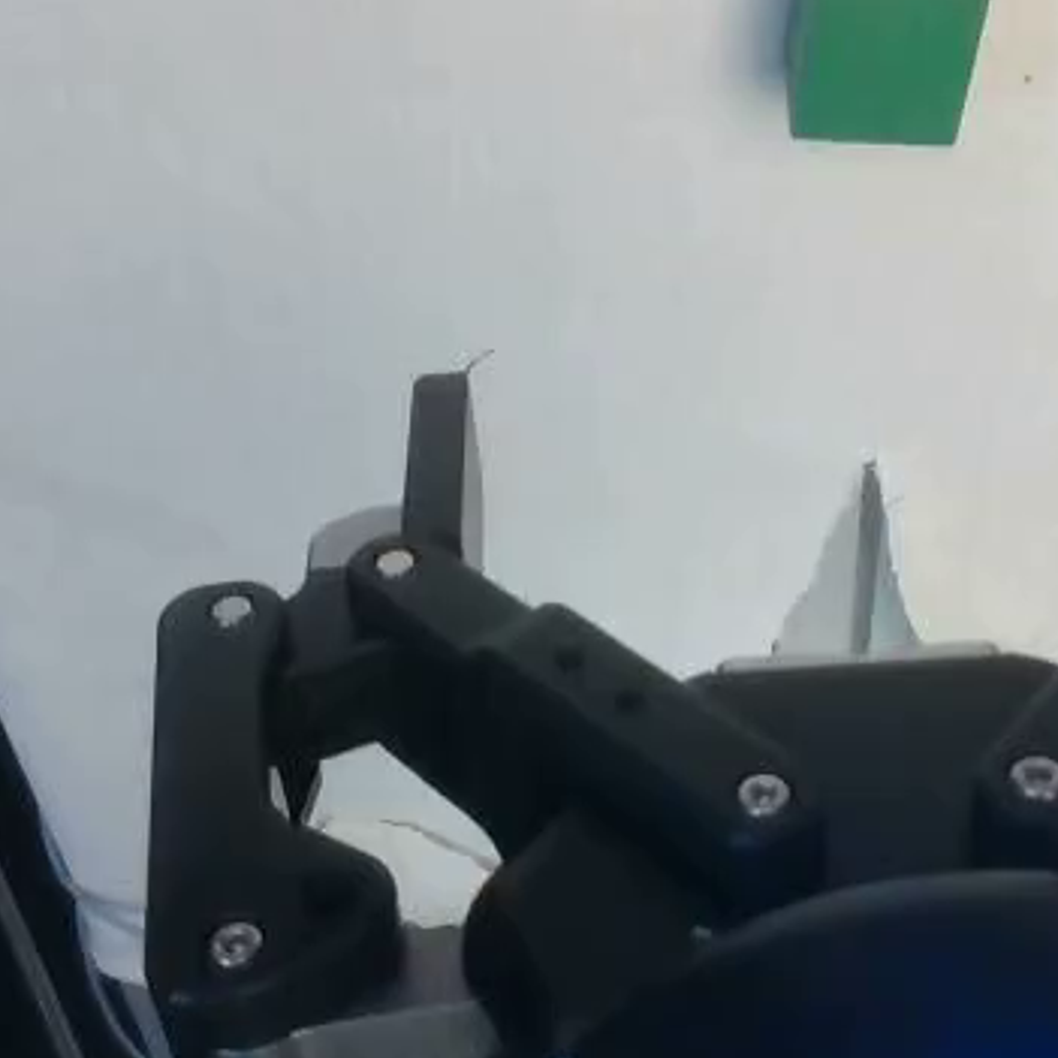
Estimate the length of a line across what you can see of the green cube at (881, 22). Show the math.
True size ≈ 5.2 cm
Edges: (795, 18), (982, 27)
Size in pixels = √((982 - 795)² + (27 - 18)²) = 187 px
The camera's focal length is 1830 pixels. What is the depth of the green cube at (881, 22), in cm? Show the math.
Distance from the camera = focal length · true size / size in pixels = 1830 · 5.2 / 187 = 50.9 cm
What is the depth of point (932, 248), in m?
0.633
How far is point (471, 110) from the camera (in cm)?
59.7
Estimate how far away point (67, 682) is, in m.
0.811
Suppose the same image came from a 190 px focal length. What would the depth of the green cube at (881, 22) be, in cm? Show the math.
Distance from the camera = focal length · true size / size in pixels = 190 · 5.2 / 187 = 5.3 cm
